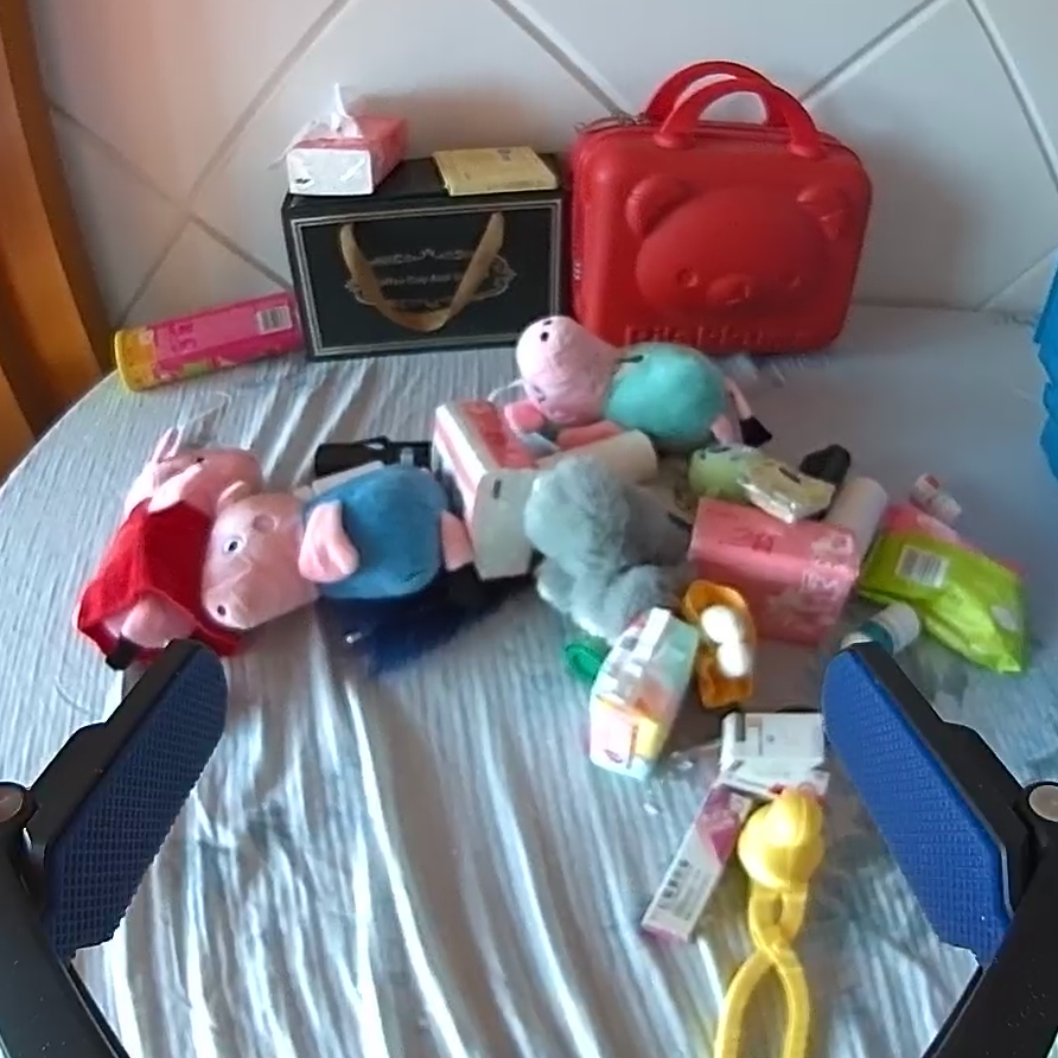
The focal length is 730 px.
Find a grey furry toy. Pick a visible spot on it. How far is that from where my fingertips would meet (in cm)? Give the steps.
Where the fingertips would meet: pixel (529, 624), depth ≈ 13.1 cm
Grey furry toy: pixel (610, 546), depth ≈ 44.7 cm
Forward = object depth − fingertip depth = 44.7 − 13.1 = 31.6 cm
Right of the fingertips ≈ 4.9 cm
Down from the fingertips ≈ 3.4 cm
Total distance = √(forward² + right² + down²) = √(31.6² + 4.9² + 3.4²) = 32.2 cm
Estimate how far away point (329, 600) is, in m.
0.506
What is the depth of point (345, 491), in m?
0.498
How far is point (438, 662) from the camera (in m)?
0.503
